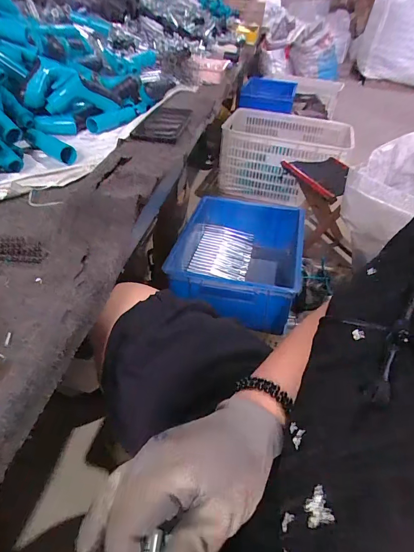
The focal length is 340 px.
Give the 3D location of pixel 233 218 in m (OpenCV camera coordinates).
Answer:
(0.071, -0.154, 0.915)

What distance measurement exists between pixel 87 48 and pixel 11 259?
83.6 cm

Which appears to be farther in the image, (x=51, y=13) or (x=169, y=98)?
(x=51, y=13)

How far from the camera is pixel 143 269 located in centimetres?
104.3

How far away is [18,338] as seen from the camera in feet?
0.940

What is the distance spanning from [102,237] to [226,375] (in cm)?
21.2

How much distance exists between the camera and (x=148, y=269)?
3.434 ft

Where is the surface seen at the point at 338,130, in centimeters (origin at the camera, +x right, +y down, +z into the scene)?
(63.7, -70.3, 165.5)

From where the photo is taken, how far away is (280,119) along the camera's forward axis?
183.0cm

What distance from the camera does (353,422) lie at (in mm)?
181

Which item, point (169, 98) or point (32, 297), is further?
point (169, 98)

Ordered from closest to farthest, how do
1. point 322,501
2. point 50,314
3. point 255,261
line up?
point 322,501
point 50,314
point 255,261

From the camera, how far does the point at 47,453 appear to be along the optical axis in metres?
0.729

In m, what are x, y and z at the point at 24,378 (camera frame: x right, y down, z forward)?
(-0.141, 0.079, 0.264)

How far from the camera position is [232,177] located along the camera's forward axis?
1.816 m

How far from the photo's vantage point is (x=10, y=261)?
36.1cm

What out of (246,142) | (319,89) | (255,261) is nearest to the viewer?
(255,261)

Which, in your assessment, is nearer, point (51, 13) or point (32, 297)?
point (32, 297)

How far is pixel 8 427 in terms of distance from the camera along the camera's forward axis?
242mm

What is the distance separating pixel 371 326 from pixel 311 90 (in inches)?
97.05

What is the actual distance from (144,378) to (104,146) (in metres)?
0.462

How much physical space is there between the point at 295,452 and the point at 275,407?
6.3 cm

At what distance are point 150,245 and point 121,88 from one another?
39.2 cm
